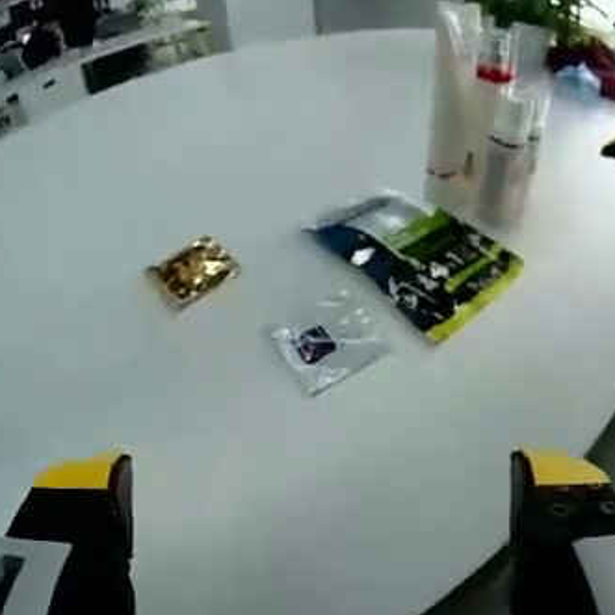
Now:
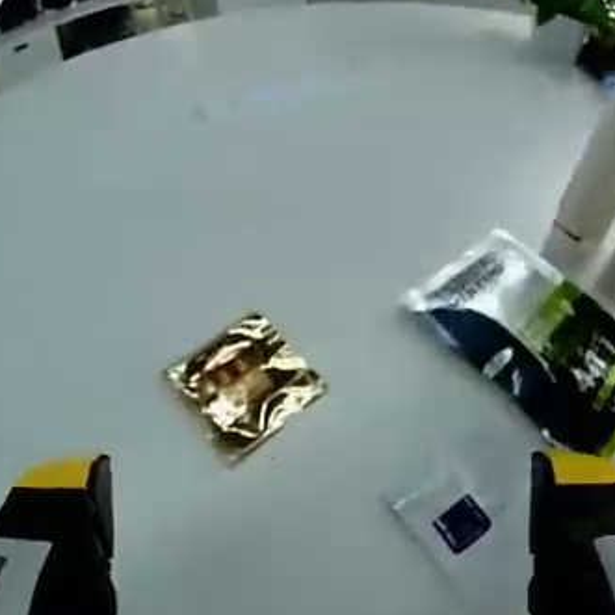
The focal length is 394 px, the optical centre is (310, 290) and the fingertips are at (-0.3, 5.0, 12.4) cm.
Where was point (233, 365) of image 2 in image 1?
[186, 260]
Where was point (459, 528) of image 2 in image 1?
[311, 347]
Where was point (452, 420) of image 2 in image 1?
[321, 288]
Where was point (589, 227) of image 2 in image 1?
[449, 165]
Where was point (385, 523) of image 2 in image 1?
[265, 344]
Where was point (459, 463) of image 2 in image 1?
[320, 311]
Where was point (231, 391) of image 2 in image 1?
[184, 273]
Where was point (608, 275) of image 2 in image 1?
[480, 205]
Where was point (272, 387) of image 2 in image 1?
[209, 270]
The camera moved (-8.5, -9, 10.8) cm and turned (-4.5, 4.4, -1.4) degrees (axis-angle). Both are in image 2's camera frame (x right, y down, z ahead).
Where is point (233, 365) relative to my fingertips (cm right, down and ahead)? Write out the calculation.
Same point in image 1: (186, 260)
Lens distortion: small
With the camera's turn undone = (186, 260) rotated by (4.5, -4.4, 1.4) degrees = (152, 224)
Disparity in y = 224 - 365 = -141 px
Pixels from centre = 224 - 290 = -66 px
Depth = (focal length × move down - pixels from centre × move ahead) / disparity = (394 × (-9) - (-66) × 10.8) / (-141) = (-3546 - (-712.8)) / (-141) = -2833.2 / (-141) = 20.1 cm
Right of the camera = (x - centre x) × depth / focal length = (233 - 310) × 20.1 / 394 = -3.9 cm
Down from the camera = (y - centre y) × depth / focal length = (365 - 290) × 20.1 / 394 = 3.8 cm
Offset = (right, down, depth) - fingertips = (-3.9, 3.8, 20.1) - (-0.3, 5.0, 12.4) = (-3.6, -1.2, 7.7) cm
Between the fingers? no
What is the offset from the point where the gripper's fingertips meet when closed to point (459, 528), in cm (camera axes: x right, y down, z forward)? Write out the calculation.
Same point in image 1: (311, 347)
Lens distortion: too large to triangulate
Estimated depth ≈ 14.5 cm
Right of the camera ≈ 6.8 cm
Down from the camera ≈ 10.7 cm
Offset = (right, down, depth) - fingertips = (6.8, 10.7, 14.5) - (-0.3, 5.0, 12.4) = (7.1, 5.7, 2.1) cm
Between the fingers? no
